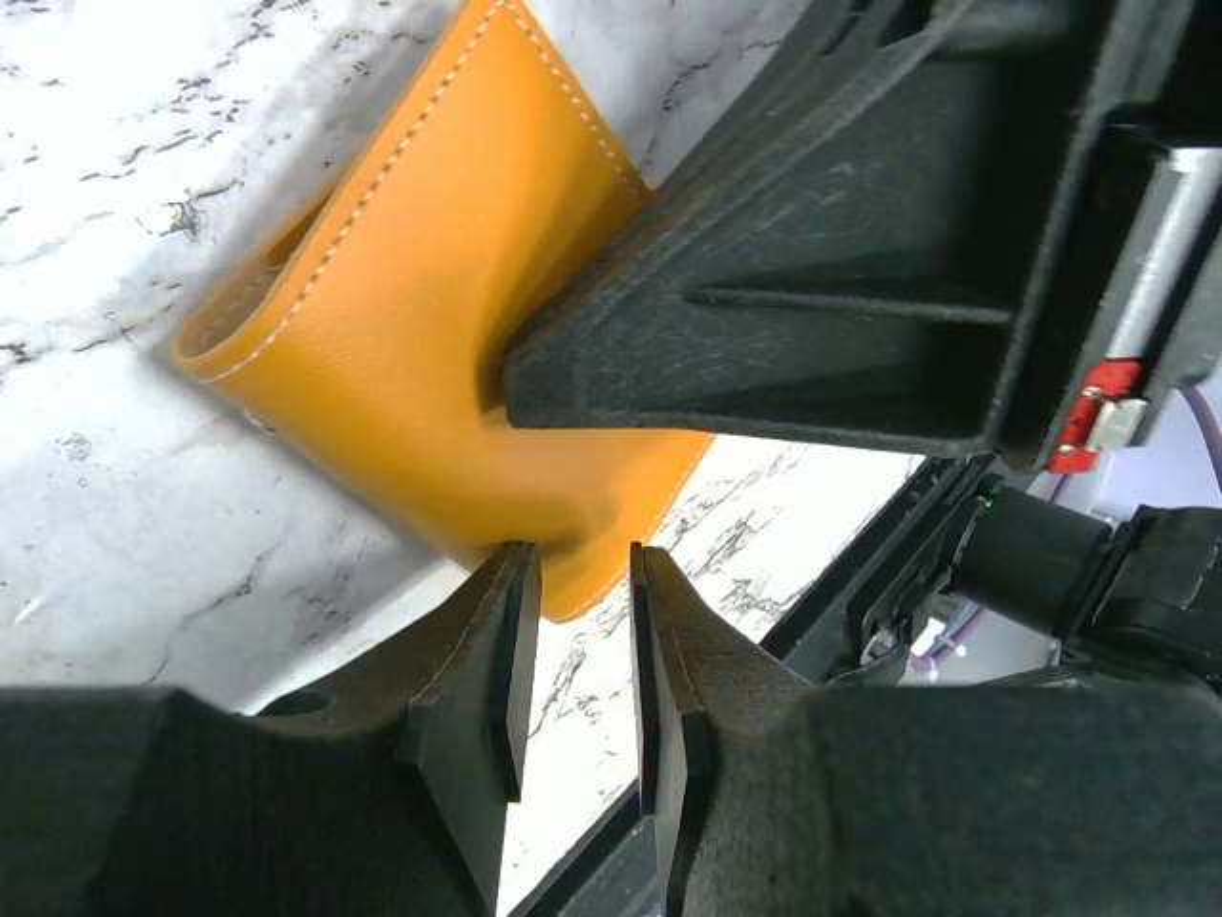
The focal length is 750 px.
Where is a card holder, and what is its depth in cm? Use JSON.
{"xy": [421, 325], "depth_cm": 11.5}
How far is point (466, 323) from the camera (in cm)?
12.0
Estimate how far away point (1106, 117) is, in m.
0.095
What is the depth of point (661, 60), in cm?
14.9
